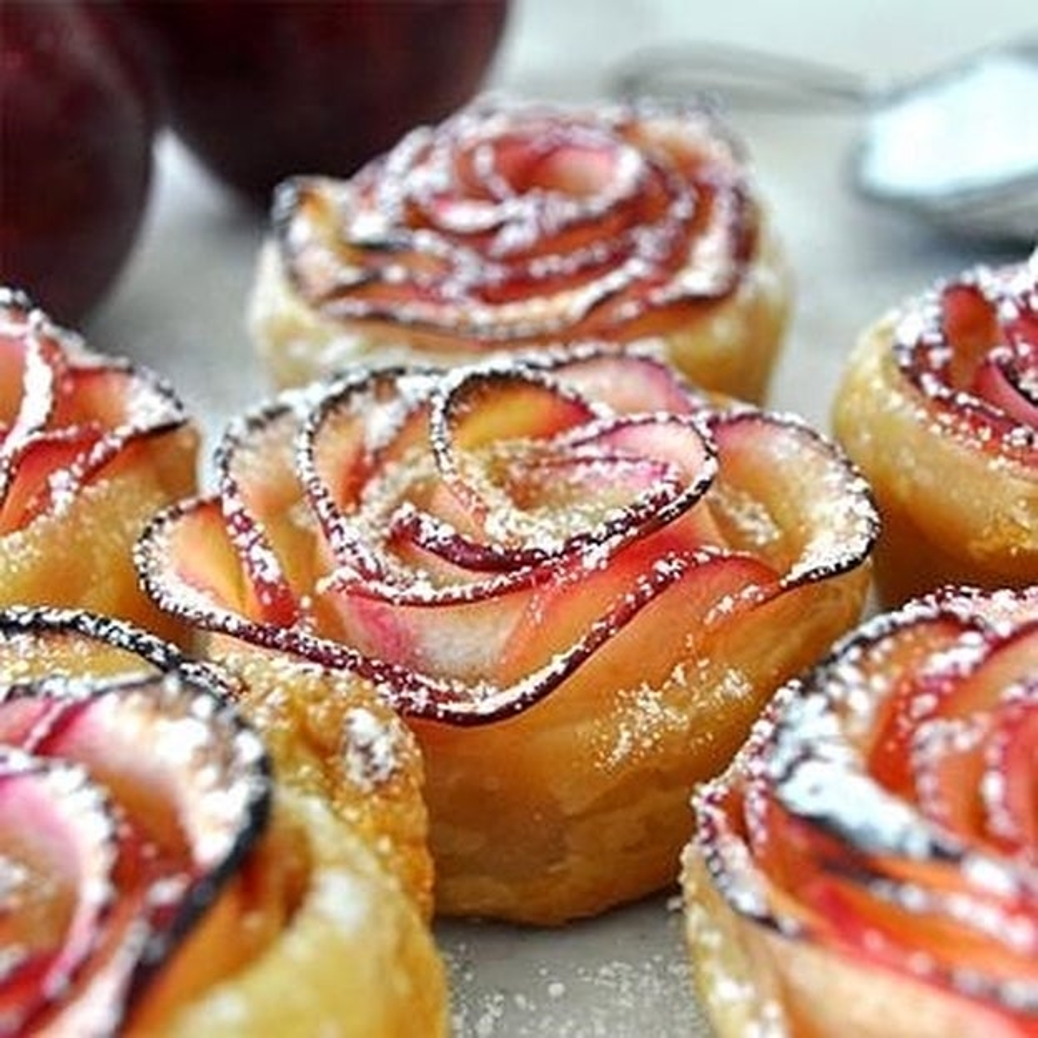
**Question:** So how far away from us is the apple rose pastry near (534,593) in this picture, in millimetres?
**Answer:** 359 millimetres

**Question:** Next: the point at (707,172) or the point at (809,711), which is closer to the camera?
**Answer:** the point at (809,711)

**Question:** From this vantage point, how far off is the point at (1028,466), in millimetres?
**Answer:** 375 millimetres

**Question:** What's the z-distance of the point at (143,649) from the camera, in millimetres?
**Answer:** 352 millimetres

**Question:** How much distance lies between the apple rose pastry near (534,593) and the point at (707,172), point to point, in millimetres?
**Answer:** 102 millimetres

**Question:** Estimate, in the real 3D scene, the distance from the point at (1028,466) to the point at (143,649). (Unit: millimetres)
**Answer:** 98 millimetres

